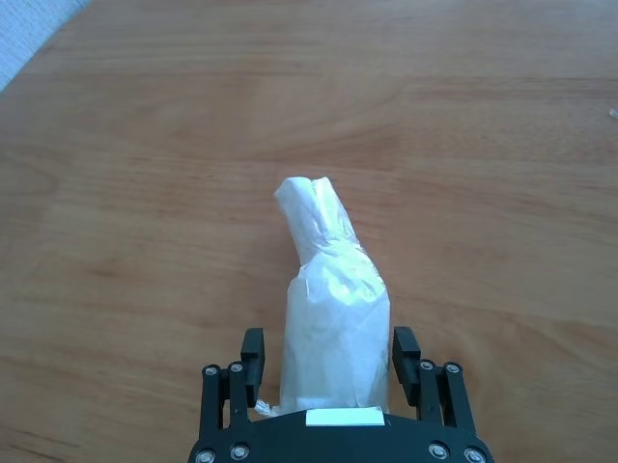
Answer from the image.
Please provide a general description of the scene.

The image shows a wooden surface viewed from above, with a black gripper at the lower edge. Between the jaws of the gripper is an object wrapped in shiny white material, which narrows to a twisted end. A small light-coloured area is visible in the upper left corner.

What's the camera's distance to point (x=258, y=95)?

275 mm

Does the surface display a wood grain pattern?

Yes, it does.

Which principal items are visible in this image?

A white wrapped object, a black gripper and a wooden surface.

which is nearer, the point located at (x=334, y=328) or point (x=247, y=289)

the point located at (x=334, y=328)

